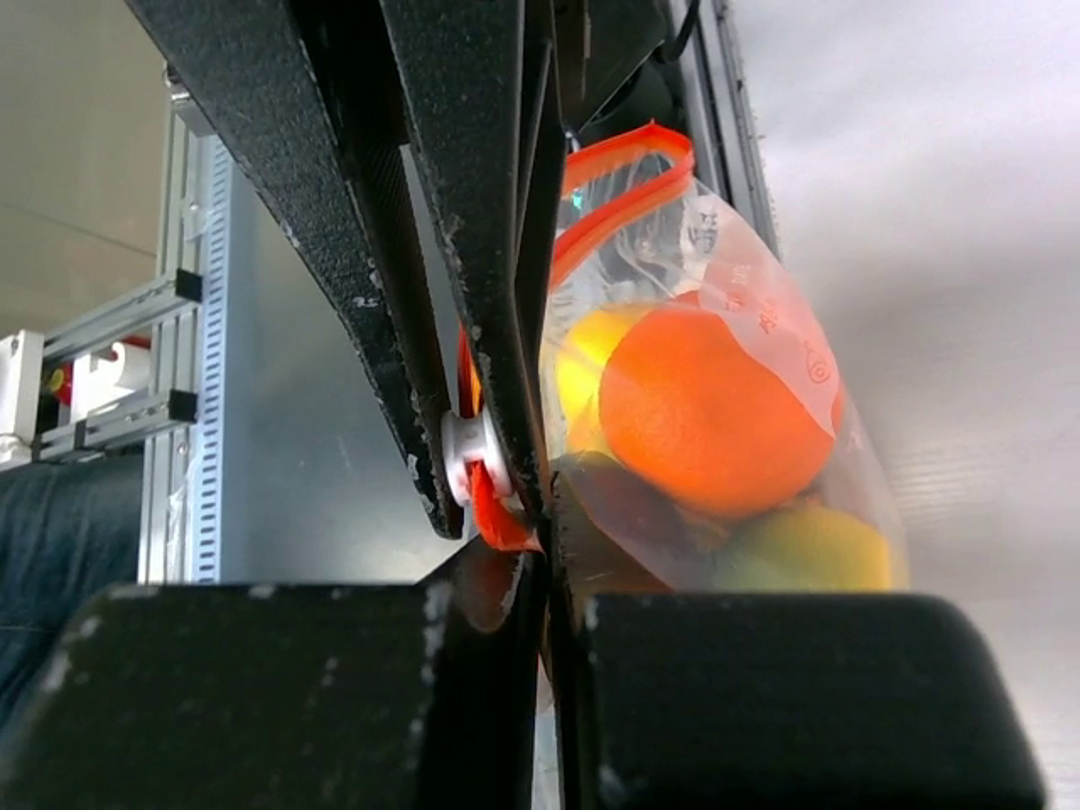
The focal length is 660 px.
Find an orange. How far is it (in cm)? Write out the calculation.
Location: (696, 414)
Endpoints: (645, 478), (761, 365)
Size in the image = sqrt((761 - 645)^2 + (478 - 365)^2) = 162 px
Actual size: about 6.7 cm
Depth = focal length * actual size / size in the image = 660 * 6.7 / 162 = 27.3 cm
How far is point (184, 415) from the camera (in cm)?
52.8
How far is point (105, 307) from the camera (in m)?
0.575
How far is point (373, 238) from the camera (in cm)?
10.5
